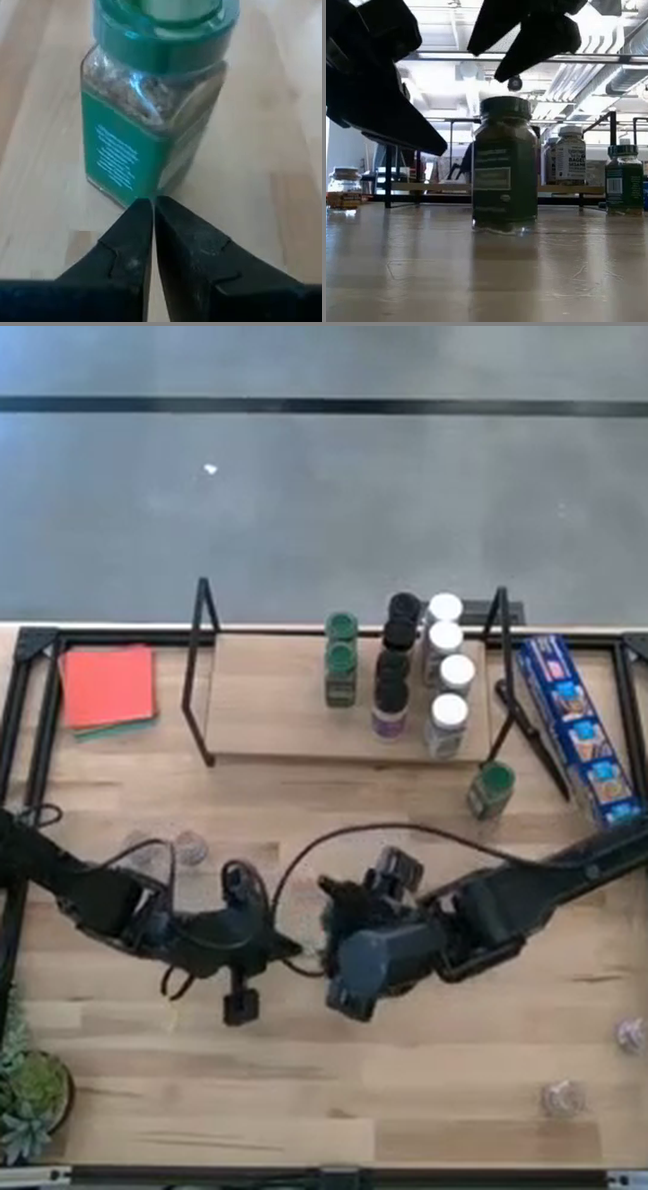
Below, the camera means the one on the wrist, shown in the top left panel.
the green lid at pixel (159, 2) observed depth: 0.115 meters
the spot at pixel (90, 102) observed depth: 0.128 meters
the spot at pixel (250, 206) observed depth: 0.195 meters
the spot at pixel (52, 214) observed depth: 0.174 meters
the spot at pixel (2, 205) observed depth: 0.172 meters
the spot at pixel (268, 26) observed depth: 0.294 meters
